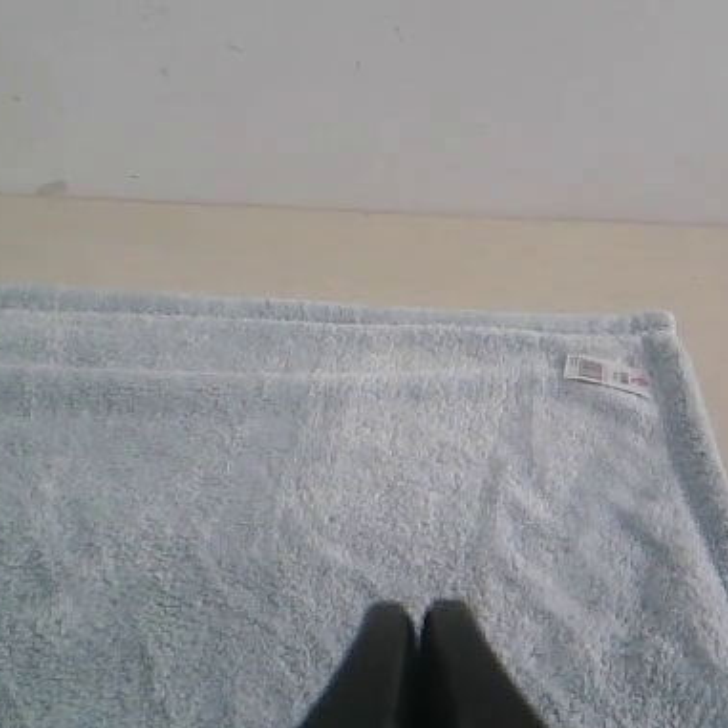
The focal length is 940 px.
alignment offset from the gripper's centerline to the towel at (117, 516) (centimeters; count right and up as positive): [-12.5, -10.4]
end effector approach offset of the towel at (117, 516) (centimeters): 25.3
